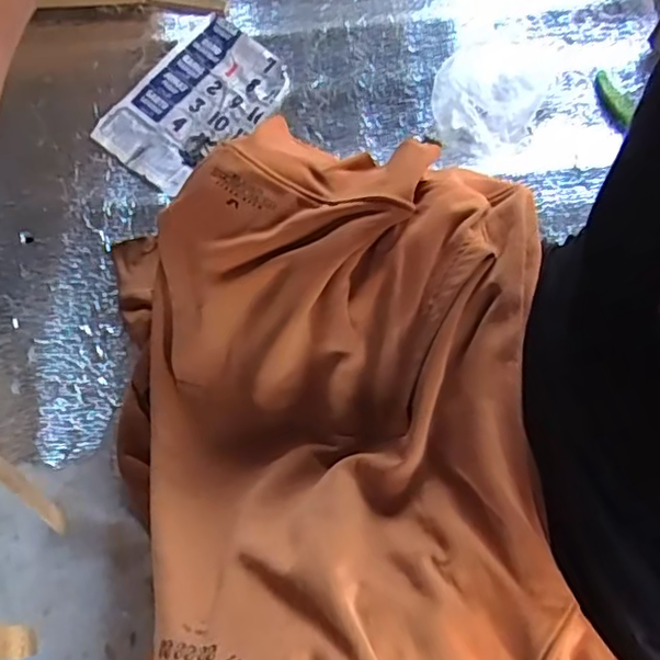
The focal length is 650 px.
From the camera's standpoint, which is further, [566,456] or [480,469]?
[566,456]

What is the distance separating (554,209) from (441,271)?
283mm

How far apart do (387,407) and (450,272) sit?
0.125m

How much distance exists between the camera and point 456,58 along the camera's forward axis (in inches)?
31.62

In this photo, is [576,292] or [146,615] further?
[146,615]

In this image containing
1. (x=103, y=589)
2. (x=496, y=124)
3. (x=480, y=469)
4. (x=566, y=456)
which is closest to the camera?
(x=480, y=469)

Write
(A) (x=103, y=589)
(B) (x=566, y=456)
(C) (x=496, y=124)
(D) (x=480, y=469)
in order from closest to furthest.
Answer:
(D) (x=480, y=469)
(B) (x=566, y=456)
(A) (x=103, y=589)
(C) (x=496, y=124)

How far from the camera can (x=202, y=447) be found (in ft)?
1.974

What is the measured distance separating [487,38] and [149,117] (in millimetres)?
442

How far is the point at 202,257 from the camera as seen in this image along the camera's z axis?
0.593m

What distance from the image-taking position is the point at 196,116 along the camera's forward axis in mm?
845

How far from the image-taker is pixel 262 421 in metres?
0.595

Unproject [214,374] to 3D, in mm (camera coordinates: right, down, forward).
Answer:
(-108, 42, 613)

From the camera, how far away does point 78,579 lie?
0.629m

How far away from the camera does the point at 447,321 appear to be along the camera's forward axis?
0.530 m

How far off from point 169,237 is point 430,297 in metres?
0.252

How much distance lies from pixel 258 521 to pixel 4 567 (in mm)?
282

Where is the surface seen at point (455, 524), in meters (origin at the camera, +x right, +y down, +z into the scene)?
(0.094, 0.146, 0.491)

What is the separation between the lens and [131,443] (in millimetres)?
679

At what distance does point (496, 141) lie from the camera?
789 millimetres

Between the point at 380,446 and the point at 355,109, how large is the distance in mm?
471

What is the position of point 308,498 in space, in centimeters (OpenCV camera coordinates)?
(-1.7, 13.7, 53.3)
